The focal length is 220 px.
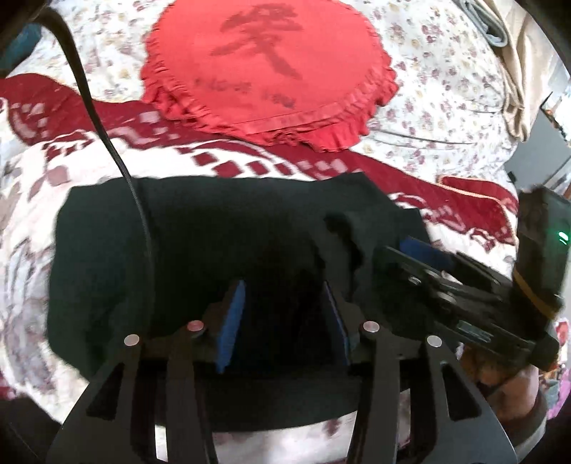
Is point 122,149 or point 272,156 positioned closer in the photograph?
point 122,149

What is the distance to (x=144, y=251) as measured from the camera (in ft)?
0.36

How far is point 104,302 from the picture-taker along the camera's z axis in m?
0.09

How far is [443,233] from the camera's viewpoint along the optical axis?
0.30 metres

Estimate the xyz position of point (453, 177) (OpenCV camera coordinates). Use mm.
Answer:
(472, -156, 460)

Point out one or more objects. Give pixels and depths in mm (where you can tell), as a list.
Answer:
- round red ruffled cushion (271, 68): 219 mm
- black pants (221, 228): 132 mm
- black cable (107, 143)
- red-and-white blanket (250, 161): 225 mm
- floral bedsheet (439, 89): 372 mm

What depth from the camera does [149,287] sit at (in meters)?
0.10

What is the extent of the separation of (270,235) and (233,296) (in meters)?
0.05

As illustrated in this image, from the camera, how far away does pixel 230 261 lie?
128mm

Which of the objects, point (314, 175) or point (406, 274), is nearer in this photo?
point (406, 274)

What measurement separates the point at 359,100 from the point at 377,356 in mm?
344

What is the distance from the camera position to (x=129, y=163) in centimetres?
17.3

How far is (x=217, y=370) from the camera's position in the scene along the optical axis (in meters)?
0.06

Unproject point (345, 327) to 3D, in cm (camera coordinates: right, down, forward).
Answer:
(2.5, 3.7, 7.9)

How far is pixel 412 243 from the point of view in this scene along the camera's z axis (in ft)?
0.61

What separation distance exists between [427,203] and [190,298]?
0.38m

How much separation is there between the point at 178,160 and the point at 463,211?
555 millimetres
